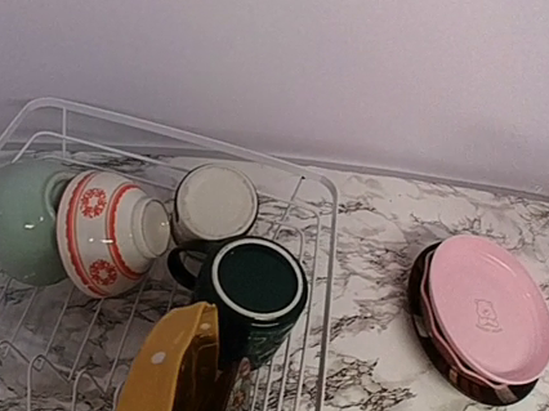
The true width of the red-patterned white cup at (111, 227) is 94 mm.
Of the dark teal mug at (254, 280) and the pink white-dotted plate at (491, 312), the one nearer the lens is the dark teal mug.
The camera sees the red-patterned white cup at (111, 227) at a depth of 333 mm.
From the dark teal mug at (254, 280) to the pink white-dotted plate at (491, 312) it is 334 mm.
